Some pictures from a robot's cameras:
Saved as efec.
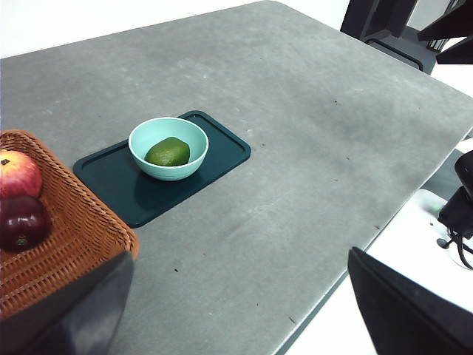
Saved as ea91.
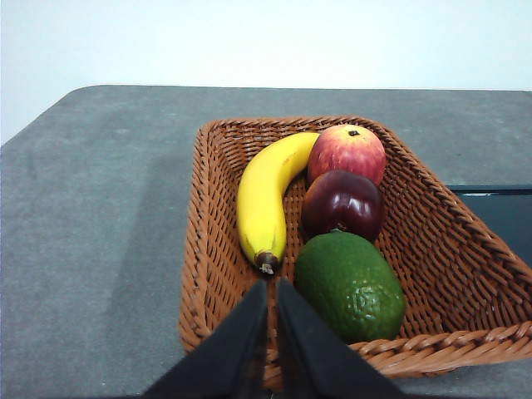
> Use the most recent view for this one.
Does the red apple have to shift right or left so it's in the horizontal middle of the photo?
left
